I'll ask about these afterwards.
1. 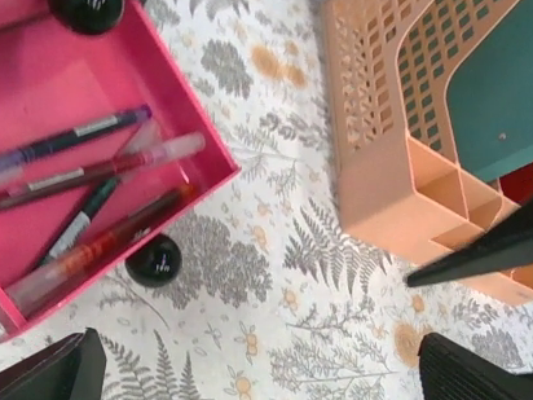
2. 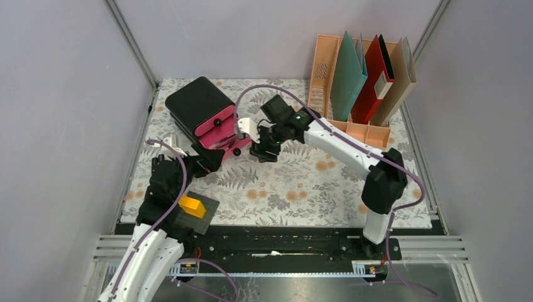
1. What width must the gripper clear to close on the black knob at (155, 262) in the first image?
2.8 cm.
